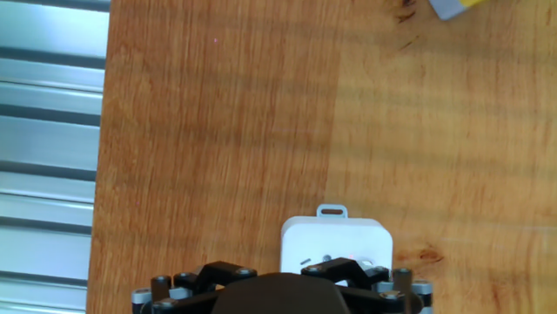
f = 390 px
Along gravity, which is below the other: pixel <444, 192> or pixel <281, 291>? Pixel <444, 192>.
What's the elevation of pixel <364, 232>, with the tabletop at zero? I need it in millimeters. 28 millimeters.
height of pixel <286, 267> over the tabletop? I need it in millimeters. 28 millimeters.
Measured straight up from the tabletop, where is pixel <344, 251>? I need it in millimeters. 28 millimeters.
